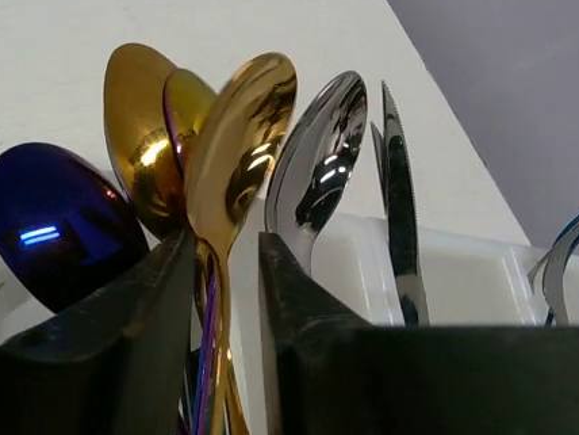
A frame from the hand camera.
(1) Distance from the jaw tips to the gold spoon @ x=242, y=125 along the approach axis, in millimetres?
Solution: 27 mm.
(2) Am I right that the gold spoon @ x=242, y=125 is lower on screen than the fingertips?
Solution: No.
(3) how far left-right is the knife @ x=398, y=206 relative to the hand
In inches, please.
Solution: For the knife @ x=398, y=206: 2.7 in to the right.
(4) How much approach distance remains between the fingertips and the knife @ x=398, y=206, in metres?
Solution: 0.051 m more.
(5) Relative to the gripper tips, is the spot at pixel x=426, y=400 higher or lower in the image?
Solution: The spot at pixel x=426, y=400 is lower in the image.
